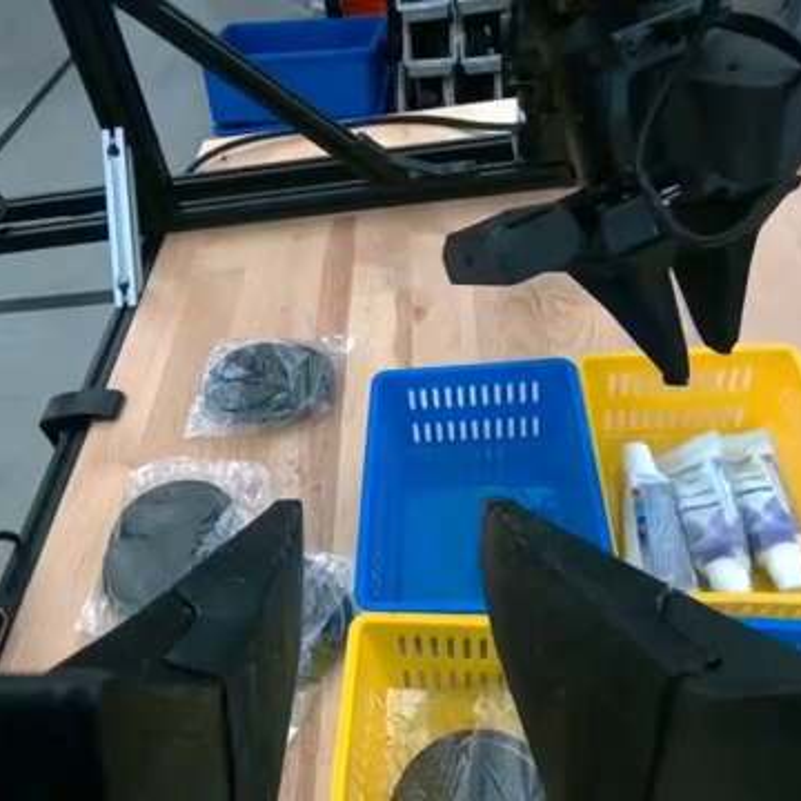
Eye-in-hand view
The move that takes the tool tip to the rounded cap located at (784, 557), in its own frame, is 205 mm right, 128 mm down and 191 mm forward.
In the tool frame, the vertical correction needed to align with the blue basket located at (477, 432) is 113 mm down.
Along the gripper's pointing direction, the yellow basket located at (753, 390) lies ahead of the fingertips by 271 mm.
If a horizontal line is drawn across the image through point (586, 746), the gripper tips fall above it.
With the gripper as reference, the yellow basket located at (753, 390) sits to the right.
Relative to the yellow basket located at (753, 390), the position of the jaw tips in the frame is lower.
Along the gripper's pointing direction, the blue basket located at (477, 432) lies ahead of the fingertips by 304 mm.
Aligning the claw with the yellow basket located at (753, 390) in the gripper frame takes 224 mm right and 74 mm down.
